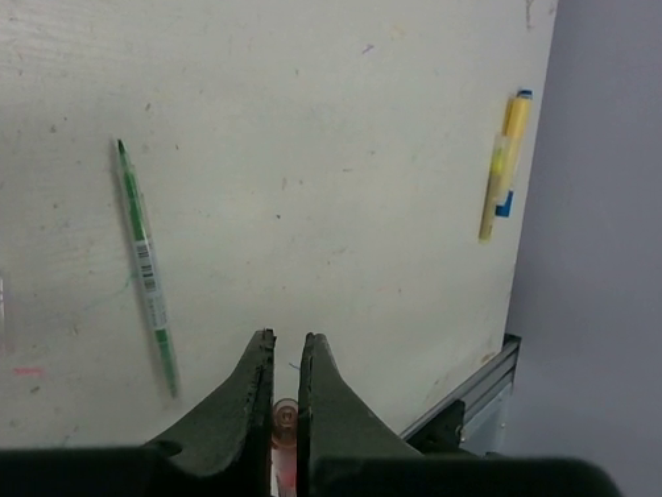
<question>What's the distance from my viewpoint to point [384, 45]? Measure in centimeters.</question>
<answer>36.3 centimeters</answer>
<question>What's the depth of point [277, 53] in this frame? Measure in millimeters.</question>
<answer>287 millimeters</answer>
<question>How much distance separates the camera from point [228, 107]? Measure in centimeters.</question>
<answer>26.9 centimeters</answer>
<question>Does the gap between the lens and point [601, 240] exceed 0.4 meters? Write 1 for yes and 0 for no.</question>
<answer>1</answer>
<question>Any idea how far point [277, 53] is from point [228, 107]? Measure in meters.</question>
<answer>0.046 meters</answer>
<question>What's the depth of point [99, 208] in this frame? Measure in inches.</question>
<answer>8.9 inches</answer>
